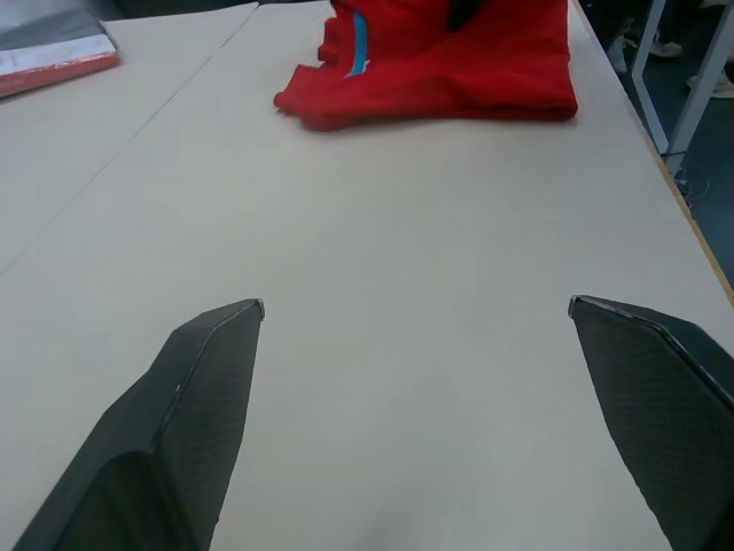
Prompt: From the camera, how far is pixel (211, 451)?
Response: about 69 mm

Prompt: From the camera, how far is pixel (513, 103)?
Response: about 316 mm

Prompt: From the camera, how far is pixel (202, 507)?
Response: about 65 mm

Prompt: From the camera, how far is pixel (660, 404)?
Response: about 71 mm

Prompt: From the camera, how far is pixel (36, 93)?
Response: about 517 mm

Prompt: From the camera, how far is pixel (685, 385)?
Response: about 65 mm

